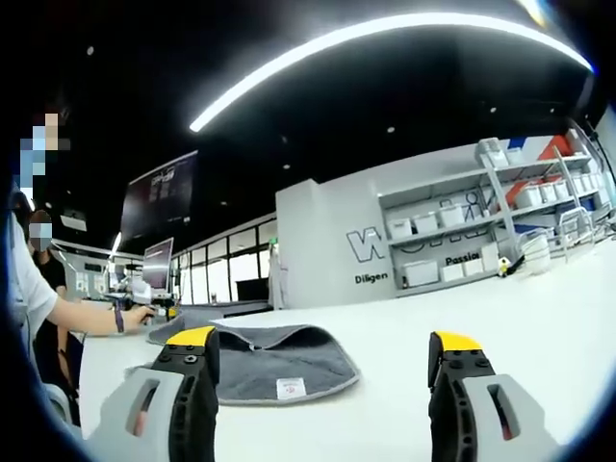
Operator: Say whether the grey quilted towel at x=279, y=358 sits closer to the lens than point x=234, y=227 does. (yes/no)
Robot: yes
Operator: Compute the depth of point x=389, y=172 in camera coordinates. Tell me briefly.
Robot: Close to 2.9 metres.
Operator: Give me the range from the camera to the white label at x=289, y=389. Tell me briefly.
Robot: Roughly 0.2 metres.
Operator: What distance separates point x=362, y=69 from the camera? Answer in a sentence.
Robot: The depth is 1.4 metres.
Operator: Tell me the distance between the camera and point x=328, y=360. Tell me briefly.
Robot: 0.3 metres.
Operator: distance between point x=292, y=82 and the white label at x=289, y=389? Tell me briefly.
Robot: Straight line: 2.2 metres.
